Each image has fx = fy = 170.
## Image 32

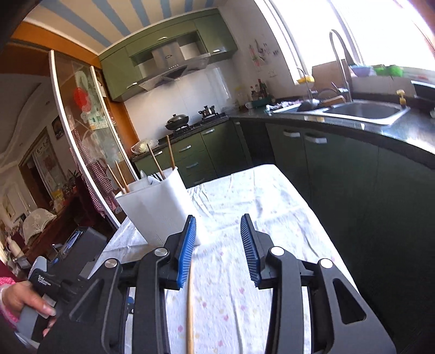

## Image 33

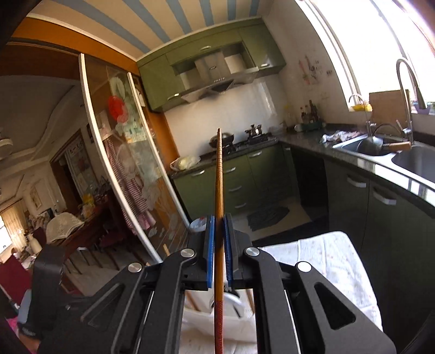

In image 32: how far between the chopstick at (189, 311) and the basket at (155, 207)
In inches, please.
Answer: approximately 7.5 in
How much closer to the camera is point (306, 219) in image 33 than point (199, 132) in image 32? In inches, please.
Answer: 14.6 in
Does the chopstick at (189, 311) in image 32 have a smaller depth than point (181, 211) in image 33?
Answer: yes
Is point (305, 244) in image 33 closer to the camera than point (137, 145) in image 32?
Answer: yes
